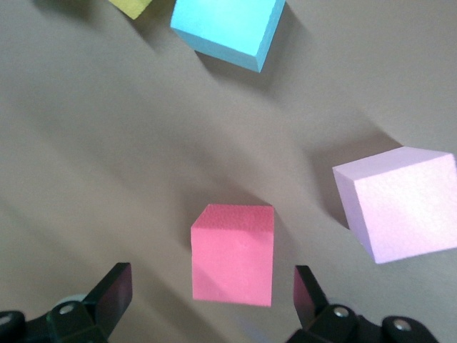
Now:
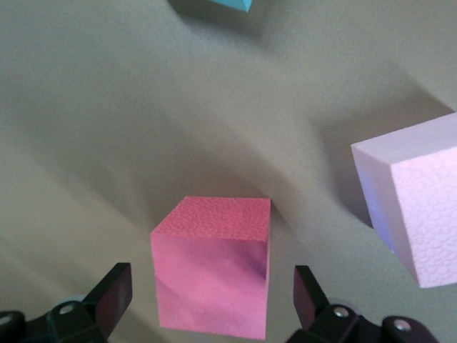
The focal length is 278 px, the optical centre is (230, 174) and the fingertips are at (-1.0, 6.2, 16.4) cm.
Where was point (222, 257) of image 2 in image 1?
[241, 244]
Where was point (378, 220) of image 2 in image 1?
[351, 222]
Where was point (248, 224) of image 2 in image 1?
[259, 222]
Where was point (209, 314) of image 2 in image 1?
[231, 287]
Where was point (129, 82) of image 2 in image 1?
[169, 117]
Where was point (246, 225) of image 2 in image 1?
[258, 223]
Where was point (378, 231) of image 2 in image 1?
[352, 230]
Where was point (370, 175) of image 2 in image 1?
[345, 189]
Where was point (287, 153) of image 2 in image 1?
[286, 172]
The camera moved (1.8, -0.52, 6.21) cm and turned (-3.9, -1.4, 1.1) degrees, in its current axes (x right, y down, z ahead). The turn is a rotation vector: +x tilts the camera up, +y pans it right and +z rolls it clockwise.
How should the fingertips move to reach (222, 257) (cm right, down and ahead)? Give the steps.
Same point in image 1: (241, 244)
Lens distortion: small
With the camera's turn undone = (241, 244) rotated by (3.9, 1.4, -1.1) degrees = (249, 224)
Disparity in y = 224 − 257 = -33 px
Pixels from centre = 224 − 174 = 50 px
Depth = (focal length × move down − pixels from centre × move ahead) ÷ disparity = (278 × (-0.52) − 50 × 6.21) ÷ (-33) = (-144.56 − 310.5) ÷ (-33) = -455.06 ÷ (-33) = 13.8 cm
Right of the camera = (x − centre x) × depth ÷ focal length = (222 − 230) × 13.8 ÷ 278 = -0.4 cm
Down from the camera = (y − centre y) × depth ÷ focal length = (257 − 174) × 13.8 ÷ 278 = 4.1 cm
From the fingertips = (right, down, depth) − fingertips = (-0.4, 4.1, 13.8) − (-1.0, 6.2, 16.4) = (0.6, -2.1, -2.6) cm
If I closed now, would that point be between the fingertips? no
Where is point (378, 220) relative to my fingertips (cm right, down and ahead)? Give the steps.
Same point in image 1: (351, 222)
Lens distortion: small
With the camera's turn undone = (351, 222) rotated by (3.9, 1.4, -1.1) degrees = (359, 201)
Disparity in x = 359 − 378 = -19 px
Pixels from centre = 359 − 230 = 129 px
Depth = (focal length × move right − pixels from centre × move ahead) ÷ disparity = (278 × 1.8 − 129 × 6.21) ÷ (-19) = (500.4 − 801.09) ÷ (-19) = -300.69 ÷ (-19) = 15.8 cm
Right of the camera = (x − centre x) × depth ÷ focal length = (378 − 230) × 15.8 ÷ 278 = 8.4 cm
Down from the camera = (y − centre y) × depth ÷ focal length = (220 − 174) × 15.8 ÷ 278 = 2.6 cm
From the fingertips = (right, down, depth) − fingertips = (8.4, 2.6, 15.8) − (-1.0, 6.2, 16.4) = (9.4, -3.6, -0.6) cm
If I closed now, would that point be between the fingertips? no
